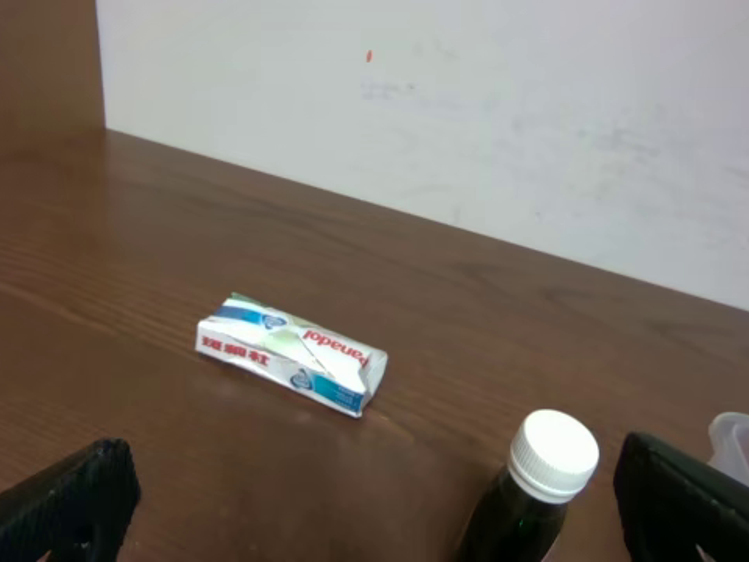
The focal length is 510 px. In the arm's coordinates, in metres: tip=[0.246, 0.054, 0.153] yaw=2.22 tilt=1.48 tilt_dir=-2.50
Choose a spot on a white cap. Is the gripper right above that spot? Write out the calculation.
White cap: pixel (553, 451)
Where the gripper would land: below the image
Offset right in the image ≈ 0.081 m
Offset up in the image ≈ 0.062 m
Image right, in the arm's axes = (cos(yaw), sin(yaw)) = (cos(2.22), sin(2.22)) = (-0.605, 0.797)
Image up, in the arm's axes = (-sin(yaw), cos(yaw)) = (-0.797, -0.605)
Move = offset right × image right + offset up × image up = 0.081 × (-0.605, 0.797) + 0.062 × (-0.797, -0.605) = (-0.098, 0.027) m
New position = tip + move = (0.246, 0.054) + (-0.098, 0.027) = (0.148, 0.081) m
Length of the move = √((-0.098)² + 0.027²) = 0.102 m
Lined up (within 0.02 m)? 0.102 ≥ 0.02, so no
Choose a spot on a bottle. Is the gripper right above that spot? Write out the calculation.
Bottle: pixel (518, 515)
Where the gripper would land: below the image
Offset right in the image ≈ 0.077 m
Offset up in the image ≈ 0.055 m
Image right, in the arm's axes = (cos(yaw), sin(yaw)) = (cos(2.22), sin(2.22)) = (-0.605, 0.797)
Image up, in the arm's axes = (-sin(yaw), cos(yaw)) = (-0.797, -0.605)
Move = offset right × image right + offset up × image up = 0.077 × (-0.605, 0.797) + 0.055 × (-0.797, -0.605) = (-0.090, 0.028) m
New position = tip + move = (0.246, 0.054) + (-0.090, 0.028) = (0.156, 0.082) m
Length of the move = √((-0.090)² + 0.028²) = 0.094 m
Lined up (within 0.02 m)? 0.094 ≥ 0.02, so no
